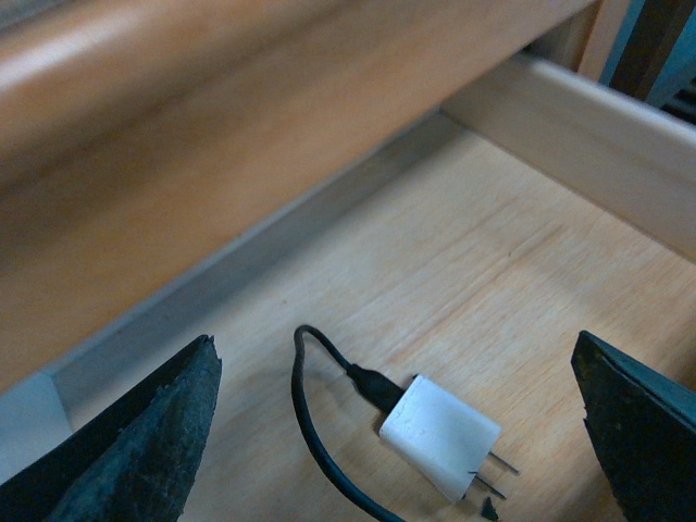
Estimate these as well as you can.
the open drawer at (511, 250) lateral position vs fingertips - Right by 11.2 cm.
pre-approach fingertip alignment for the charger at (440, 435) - Right by 3.9 cm and down by 12.3 cm.
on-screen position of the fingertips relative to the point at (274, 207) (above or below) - Below.
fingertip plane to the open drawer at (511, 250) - 20.6 cm.
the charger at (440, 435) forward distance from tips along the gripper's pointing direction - 7.3 cm.
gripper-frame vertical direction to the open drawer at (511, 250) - Down.
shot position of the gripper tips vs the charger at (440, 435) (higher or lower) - Higher.
